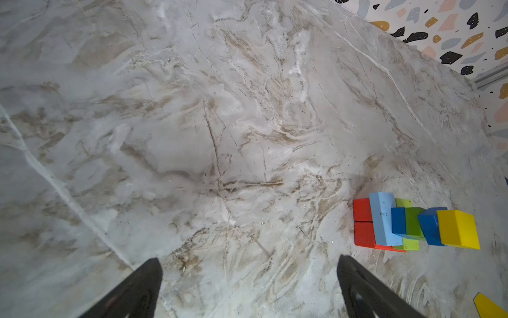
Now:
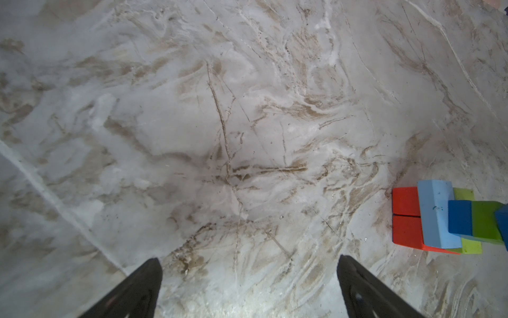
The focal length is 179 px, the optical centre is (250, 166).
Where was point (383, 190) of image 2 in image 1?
[346, 201]
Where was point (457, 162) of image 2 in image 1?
[405, 178]
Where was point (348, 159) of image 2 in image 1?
[316, 176]
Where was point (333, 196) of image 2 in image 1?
[304, 206]
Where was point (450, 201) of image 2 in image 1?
[392, 208]
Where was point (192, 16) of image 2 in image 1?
[192, 64]
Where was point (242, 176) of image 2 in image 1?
[230, 190]
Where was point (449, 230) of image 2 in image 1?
[392, 232]
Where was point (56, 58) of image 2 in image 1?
[84, 96]
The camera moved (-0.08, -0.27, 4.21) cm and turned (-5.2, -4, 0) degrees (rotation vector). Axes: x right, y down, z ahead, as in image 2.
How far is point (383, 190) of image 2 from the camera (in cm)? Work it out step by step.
Same point in image 1: (346, 201)
Lens distortion: small
Without the rotation = (346, 201) rotated by (5.2, 4, 0) degrees = (361, 185)
Disparity in x = 361 − 383 = -22 px
Pixels from centre = 361 − 250 = 111 px
Depth = (focal length × move right − pixels from centre × move ahead) / disparity = (179 × (-0.08) − 111 × 4.21) / (-22) = (-14.32 − 467.31) / (-22) = -481.63 / (-22) = 21.9 cm
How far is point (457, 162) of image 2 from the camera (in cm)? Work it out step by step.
Same point in image 1: (405, 178)
Lens distortion: small
Without the rotation = (405, 178) rotated by (5.2, 4, 0) degrees = (428, 162)
Disparity in x = 428 − 457 = -29 px
Pixels from centre = 428 − 250 = 178 px
Depth = (focal length × move right − pixels from centre × move ahead) / disparity = (179 × (-0.08) − 178 × 4.21) / (-29) = (-14.32 − 749.38) / (-29) = -763.7 / (-29) = 26.3 cm
